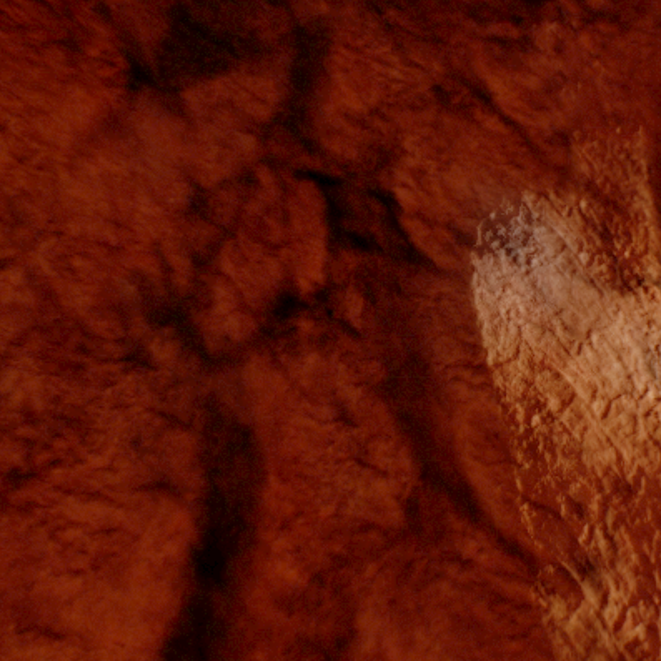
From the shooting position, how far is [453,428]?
2.63m

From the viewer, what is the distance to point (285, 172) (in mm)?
2879

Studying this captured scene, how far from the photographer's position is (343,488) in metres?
2.38

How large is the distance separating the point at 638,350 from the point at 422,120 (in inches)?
73.0

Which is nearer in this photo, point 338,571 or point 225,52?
point 338,571

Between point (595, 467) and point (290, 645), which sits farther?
point (595, 467)

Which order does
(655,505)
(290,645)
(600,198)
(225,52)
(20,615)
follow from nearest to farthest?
(20,615) → (290,645) → (655,505) → (225,52) → (600,198)

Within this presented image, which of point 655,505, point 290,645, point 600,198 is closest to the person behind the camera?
point 290,645

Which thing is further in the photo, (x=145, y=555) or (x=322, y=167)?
(x=322, y=167)

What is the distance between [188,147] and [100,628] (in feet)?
6.69

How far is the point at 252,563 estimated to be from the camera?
2.26 meters

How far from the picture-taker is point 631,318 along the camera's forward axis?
2.87 m

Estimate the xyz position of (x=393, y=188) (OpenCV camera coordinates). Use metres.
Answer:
(0.38, -0.82, 2.99)

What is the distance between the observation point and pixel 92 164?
242 centimetres

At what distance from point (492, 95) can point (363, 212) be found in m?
1.28

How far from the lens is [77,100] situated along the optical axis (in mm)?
2455

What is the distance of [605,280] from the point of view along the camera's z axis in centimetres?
295

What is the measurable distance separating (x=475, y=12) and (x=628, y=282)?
2.09m

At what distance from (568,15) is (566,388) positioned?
8.92 ft

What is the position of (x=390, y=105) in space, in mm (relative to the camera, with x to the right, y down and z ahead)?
(375, -1376, 3135)

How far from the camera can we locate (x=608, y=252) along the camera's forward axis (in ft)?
9.94

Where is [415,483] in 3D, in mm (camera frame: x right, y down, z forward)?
(412, 709, 2520)

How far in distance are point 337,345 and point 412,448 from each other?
0.61 metres
